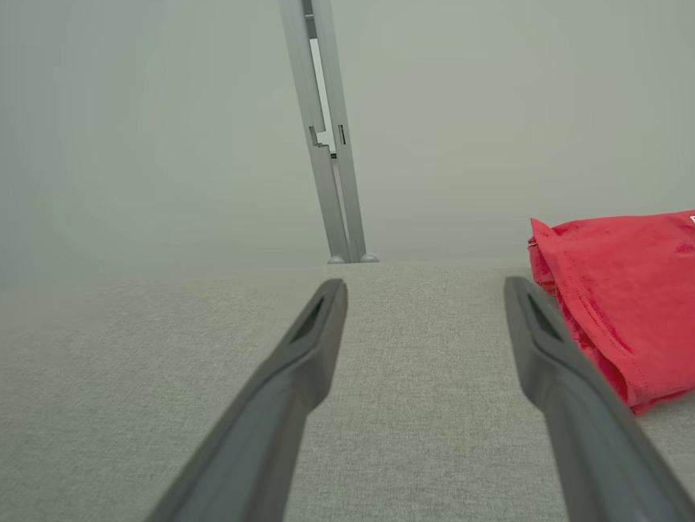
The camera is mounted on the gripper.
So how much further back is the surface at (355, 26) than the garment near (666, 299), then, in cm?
40.2
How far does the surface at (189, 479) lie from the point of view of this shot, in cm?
6.2
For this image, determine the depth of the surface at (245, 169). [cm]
80.6
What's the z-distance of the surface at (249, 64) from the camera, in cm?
71.4
